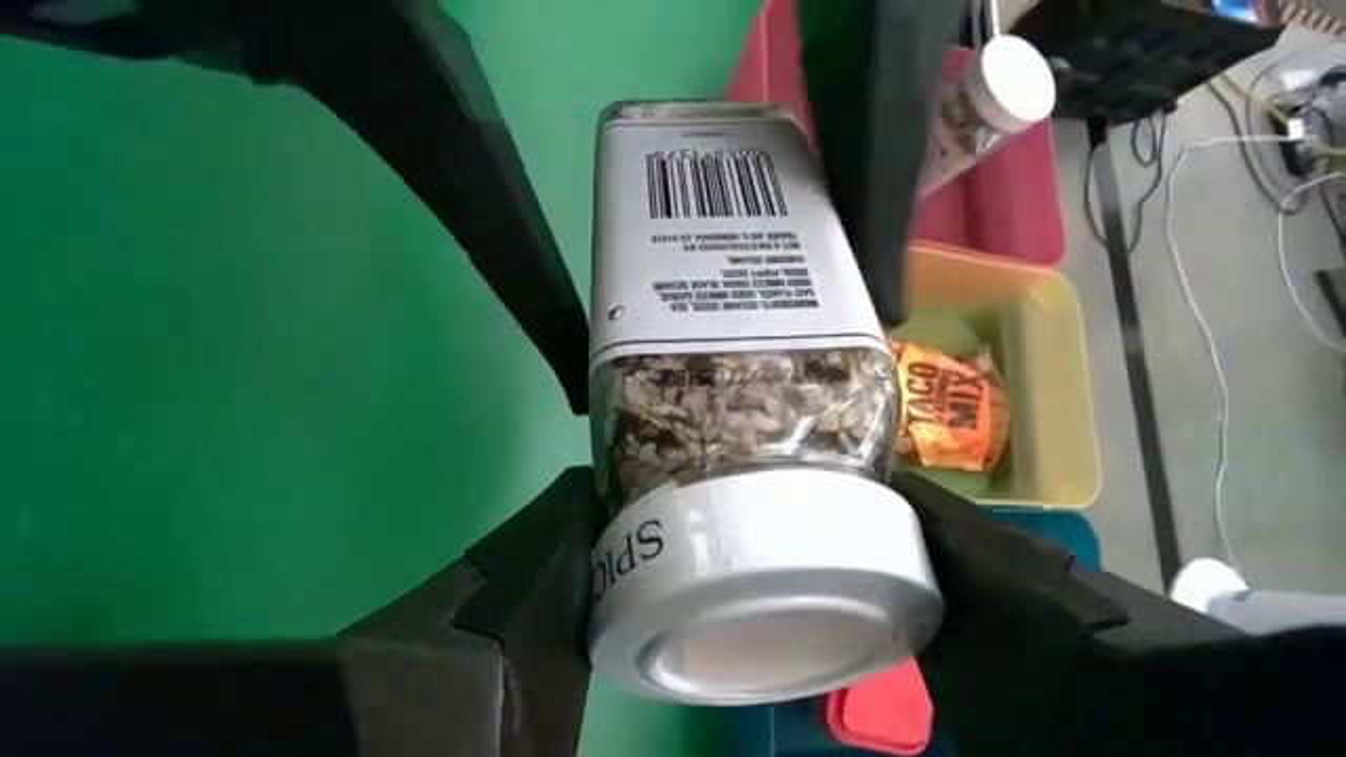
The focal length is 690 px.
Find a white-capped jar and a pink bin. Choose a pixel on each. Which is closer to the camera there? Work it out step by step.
White-capped jar: pixel (768, 596), depth ≈ 7.6 cm
Pink bin: pixel (993, 213), depth ≈ 41.7 cm
Comparison: 7.6 < 41.7
Closer to the camera: white-capped jar
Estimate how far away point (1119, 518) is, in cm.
154.4
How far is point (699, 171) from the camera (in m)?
0.12
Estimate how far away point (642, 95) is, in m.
0.38
